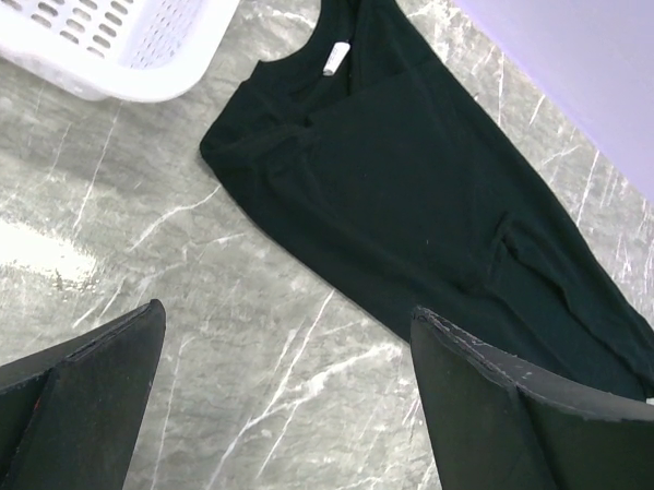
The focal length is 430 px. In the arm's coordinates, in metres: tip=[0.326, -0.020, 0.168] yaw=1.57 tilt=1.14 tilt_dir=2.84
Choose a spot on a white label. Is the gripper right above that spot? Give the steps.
White label: pixel (342, 48)
Spot straight below the gripper: (166, 325)
Error right in the image: about 0.128 m
Error up in the image: about 0.240 m
Image right, in the arm's axes = (cos(yaw), sin(yaw)) = (cos(1.57), sin(1.57)) = (0.001, 1.000)
Image up, in the arm's axes = (-sin(yaw), cos(yaw)) = (-1.000, 0.001)
Move = error right * image right + error up * image up = 0.128 * (0.001, 1.000) + 0.240 * (-1.000, 0.001) = (-0.240, 0.128) m
Goal = tip + move = (0.326, -0.020) + (-0.240, 0.128) = (0.086, 0.108) m
Length of the move = sqrt((-0.240)^2 + 0.128^2) = 0.272 m
Lined up (within 0.02 m)? 0.272 >= 0.02, so no
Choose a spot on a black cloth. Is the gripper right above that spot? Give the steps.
Black cloth: pixel (371, 168)
Spot straight below the gripper: (166, 325)
Error right in the image: about 0.167 m
Error up in the image: about 0.142 m
Image right, in the arm's axes = (cos(yaw), sin(yaw)) = (cos(1.57), sin(1.57)) = (0.001, 1.000)
Image up, in the arm's axes = (-sin(yaw), cos(yaw)) = (-1.000, 0.001)
Move = error right * image right + error up * image up = 0.167 * (0.001, 1.000) + 0.142 * (-1.000, 0.001) = (-0.142, 0.167) m
Goal = tip + move = (0.326, -0.020) + (-0.142, 0.167) = (0.184, 0.147) m
Length of the move = sqrt((-0.142)^2 + 0.167^2) = 0.219 m
Lined up (within 0.02 m)? 0.219 >= 0.02, so no
